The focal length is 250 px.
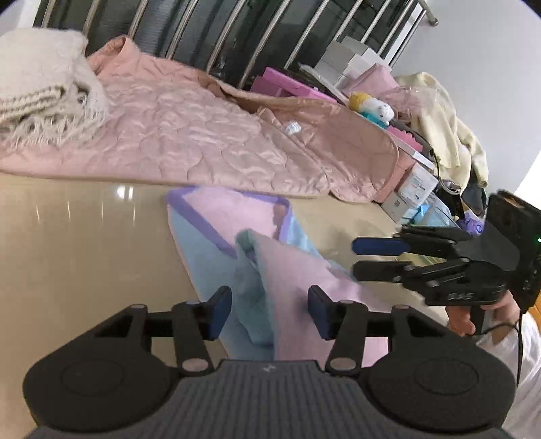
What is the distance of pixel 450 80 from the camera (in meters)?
0.765

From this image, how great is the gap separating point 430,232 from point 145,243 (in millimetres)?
283

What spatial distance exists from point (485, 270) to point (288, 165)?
348mm

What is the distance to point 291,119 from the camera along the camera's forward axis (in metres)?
0.608

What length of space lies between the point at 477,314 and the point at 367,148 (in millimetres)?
408

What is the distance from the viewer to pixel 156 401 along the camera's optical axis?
0.042m

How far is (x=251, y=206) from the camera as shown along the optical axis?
0.976ft

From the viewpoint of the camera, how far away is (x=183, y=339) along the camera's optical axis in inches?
2.82

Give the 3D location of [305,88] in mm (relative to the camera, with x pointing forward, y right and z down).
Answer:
(597, 94, -379)

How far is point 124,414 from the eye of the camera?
1.40 inches

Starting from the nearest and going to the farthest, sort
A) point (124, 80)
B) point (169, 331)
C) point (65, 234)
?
point (169, 331) < point (65, 234) < point (124, 80)

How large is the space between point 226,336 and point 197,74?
710 millimetres

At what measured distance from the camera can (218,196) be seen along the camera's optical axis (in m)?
0.281

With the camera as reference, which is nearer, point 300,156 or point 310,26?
point 300,156

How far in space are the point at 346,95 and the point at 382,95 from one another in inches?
5.69

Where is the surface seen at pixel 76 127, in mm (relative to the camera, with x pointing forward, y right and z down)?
(214, -227, -121)

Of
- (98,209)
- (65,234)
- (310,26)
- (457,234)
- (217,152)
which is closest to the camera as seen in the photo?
(65,234)

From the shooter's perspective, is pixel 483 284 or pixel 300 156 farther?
pixel 300 156

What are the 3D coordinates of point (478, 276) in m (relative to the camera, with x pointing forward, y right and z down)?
(0.161, 0.179, 0.040)

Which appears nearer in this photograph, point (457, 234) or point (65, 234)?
point (65, 234)

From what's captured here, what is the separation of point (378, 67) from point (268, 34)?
350 mm

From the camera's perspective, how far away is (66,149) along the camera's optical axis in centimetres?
20.2

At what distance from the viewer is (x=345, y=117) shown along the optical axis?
0.534 metres
